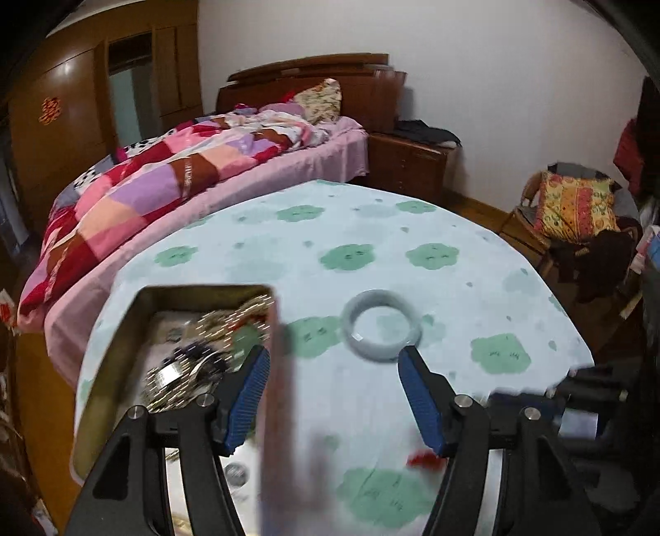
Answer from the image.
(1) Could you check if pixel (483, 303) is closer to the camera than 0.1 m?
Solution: No.
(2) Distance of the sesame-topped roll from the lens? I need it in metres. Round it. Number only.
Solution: Sesame-topped roll not found.
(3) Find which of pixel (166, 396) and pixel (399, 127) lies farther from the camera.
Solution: pixel (399, 127)
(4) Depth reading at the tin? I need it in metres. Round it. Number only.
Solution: 0.17
